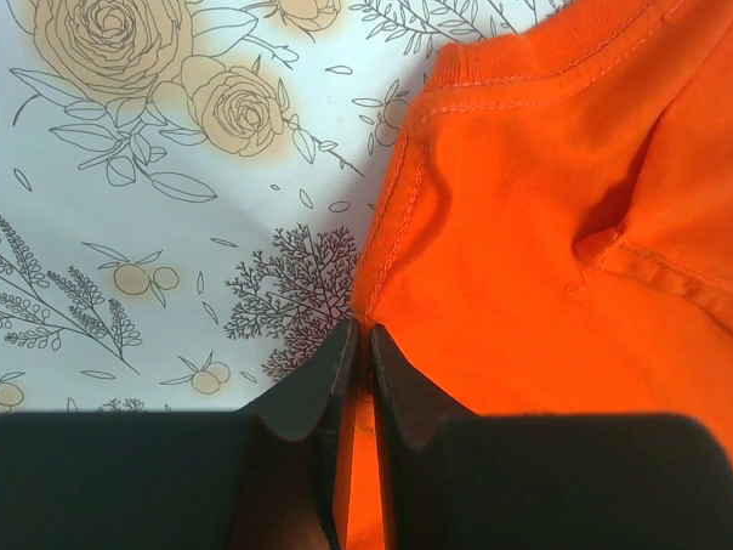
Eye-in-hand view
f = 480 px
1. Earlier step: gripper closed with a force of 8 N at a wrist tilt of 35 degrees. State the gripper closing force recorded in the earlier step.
The gripper closed with a force of 8 N.
2. Please report the distance between the lens and the point at column 586, row 131.
17.1 cm.
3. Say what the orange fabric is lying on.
a white surface with a floral print
4. Tell me the distance from the camera to the point at column 32, row 5.
12.8 cm.
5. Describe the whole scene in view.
An orange garment with stitched edges lies over a white surface printed with line-drawn flowers, leaves and branches. Two dark gripper fingers reach in from the bottom of the view, with their tips close together at the edge of the fabric.
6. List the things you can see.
orange garment, floral-patterned surface, two dark gripper fingers
7. What is the depth value of the orange cloth at pixel column 557, row 222?
18.7 cm.
